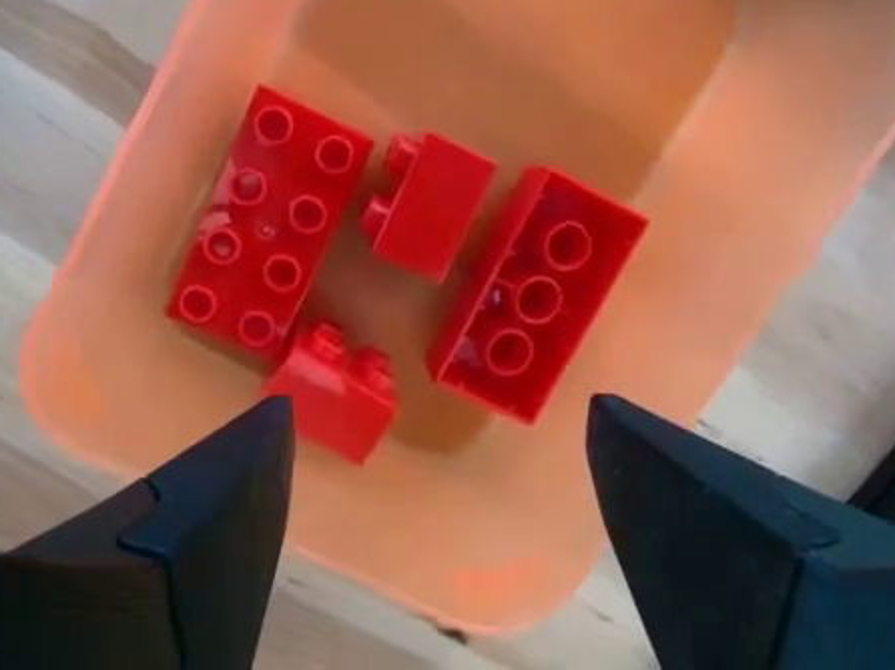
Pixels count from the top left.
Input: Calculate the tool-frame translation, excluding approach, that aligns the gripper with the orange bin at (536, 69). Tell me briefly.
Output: Shift 31 millimetres right and 55 millimetres up.
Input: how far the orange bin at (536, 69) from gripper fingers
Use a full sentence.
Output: Measured from the fingertips, the orange bin at (536, 69) is 117 millimetres away.
